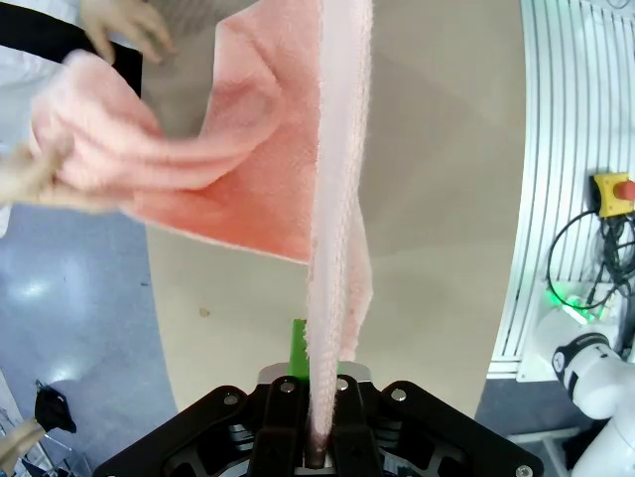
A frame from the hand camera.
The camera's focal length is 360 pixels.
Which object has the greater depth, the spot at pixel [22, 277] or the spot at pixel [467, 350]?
the spot at pixel [22, 277]

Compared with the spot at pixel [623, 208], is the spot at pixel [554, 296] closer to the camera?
no

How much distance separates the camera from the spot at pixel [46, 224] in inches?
66.4 in

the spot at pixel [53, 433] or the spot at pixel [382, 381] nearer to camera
the spot at pixel [382, 381]

